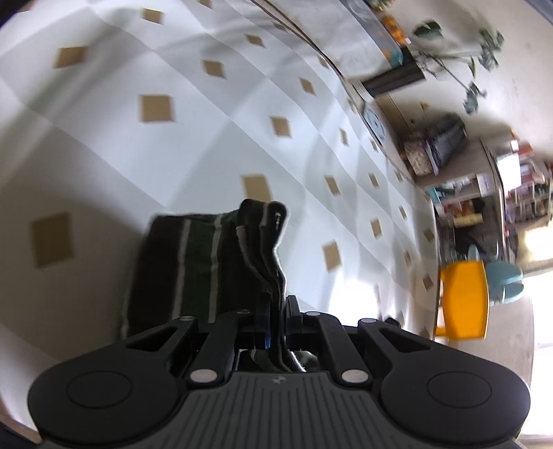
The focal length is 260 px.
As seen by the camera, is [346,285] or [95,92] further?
[346,285]

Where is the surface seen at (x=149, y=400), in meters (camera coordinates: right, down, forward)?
(-0.030, 0.037, 0.046)

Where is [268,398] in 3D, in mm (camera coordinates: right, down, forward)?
(-2, 36, 51)

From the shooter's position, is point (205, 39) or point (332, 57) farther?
point (332, 57)

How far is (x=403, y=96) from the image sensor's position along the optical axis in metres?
1.58

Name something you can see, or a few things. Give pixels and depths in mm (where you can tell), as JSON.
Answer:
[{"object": "yellow chair", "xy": [463, 296], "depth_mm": 717}, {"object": "blue stool", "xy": [504, 276]}, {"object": "white tablecloth", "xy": [207, 114], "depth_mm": 305}]

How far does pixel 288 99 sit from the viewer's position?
0.48 m

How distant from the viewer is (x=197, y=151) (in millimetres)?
284

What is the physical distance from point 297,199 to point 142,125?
24.5 cm

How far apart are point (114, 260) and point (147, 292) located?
1.89 inches

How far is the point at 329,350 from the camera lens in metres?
0.07

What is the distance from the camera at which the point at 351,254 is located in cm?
46.7

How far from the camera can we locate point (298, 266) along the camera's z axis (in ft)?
1.19

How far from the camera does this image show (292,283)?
35.1cm

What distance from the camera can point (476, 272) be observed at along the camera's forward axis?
71.1cm

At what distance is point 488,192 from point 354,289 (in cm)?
198.5

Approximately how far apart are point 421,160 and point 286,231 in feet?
5.90

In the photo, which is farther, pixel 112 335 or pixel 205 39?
pixel 205 39
